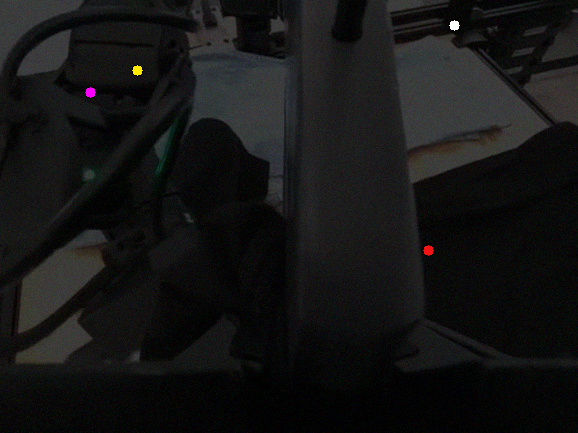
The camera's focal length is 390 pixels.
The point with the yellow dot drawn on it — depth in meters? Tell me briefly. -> Its depth is about 0.243m.
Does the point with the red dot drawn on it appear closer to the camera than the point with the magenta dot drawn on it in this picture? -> no
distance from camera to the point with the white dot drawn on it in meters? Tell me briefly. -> About 0.754m from the camera.
